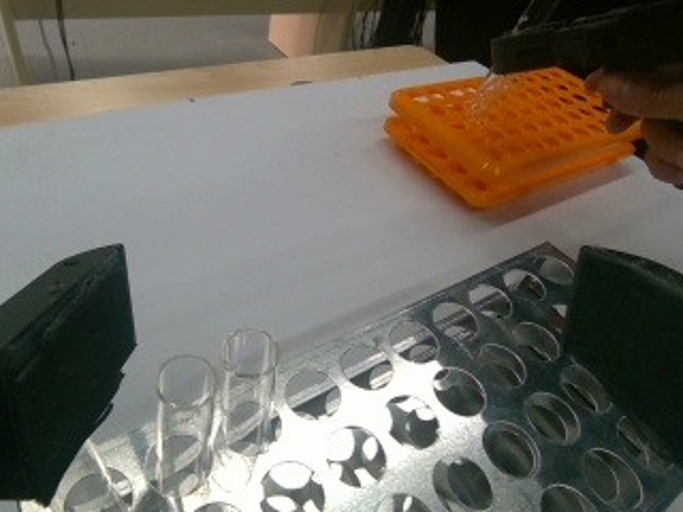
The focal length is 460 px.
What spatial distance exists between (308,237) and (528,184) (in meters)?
0.19

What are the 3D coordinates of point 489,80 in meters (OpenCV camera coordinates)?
(0.114, -0.137, 0.370)

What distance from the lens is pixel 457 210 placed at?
0.38 m

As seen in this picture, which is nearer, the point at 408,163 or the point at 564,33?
the point at 564,33

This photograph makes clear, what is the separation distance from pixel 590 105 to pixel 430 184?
194 mm

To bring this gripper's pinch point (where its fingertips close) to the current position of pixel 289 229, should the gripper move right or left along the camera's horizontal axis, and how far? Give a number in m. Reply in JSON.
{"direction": "left", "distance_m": 0.036}

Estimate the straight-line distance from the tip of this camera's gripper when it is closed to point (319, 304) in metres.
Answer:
0.16

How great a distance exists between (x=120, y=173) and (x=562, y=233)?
1.125ft

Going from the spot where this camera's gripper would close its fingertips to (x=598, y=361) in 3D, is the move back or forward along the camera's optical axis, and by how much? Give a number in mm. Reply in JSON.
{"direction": "back", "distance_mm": 21}

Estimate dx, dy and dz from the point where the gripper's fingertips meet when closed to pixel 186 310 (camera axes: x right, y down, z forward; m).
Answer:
(-0.086, 0.024, 0.137)

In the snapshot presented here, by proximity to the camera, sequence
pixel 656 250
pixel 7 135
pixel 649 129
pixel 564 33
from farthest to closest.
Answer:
1. pixel 656 250
2. pixel 7 135
3. pixel 649 129
4. pixel 564 33

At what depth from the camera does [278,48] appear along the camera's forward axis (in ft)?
7.39

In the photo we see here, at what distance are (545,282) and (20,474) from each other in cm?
21.5

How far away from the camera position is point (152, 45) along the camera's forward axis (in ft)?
6.50

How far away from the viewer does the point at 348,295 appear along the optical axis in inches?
11.28

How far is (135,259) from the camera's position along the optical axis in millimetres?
267

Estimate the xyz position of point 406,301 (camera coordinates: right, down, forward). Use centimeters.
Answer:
(4.0, 2.9, 29.4)

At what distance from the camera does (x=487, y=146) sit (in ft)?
1.18

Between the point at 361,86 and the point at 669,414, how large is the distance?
1.565 feet

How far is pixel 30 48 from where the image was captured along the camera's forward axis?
1482mm

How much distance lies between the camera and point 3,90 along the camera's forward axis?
392 millimetres

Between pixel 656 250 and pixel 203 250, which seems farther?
pixel 656 250

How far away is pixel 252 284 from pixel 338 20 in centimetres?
172.3

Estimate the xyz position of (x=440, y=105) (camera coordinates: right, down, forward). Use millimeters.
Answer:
(81, -125, 392)

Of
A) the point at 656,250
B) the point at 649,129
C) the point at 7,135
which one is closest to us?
the point at 649,129

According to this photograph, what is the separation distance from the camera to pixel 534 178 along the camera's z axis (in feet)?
1.26

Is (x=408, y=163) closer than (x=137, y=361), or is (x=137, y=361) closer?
(x=137, y=361)
